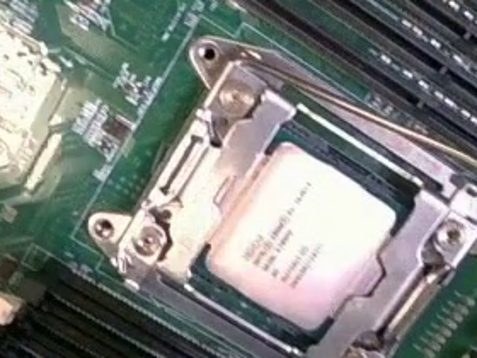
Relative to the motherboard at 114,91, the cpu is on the right in the image.
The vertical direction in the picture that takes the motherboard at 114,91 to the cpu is down.
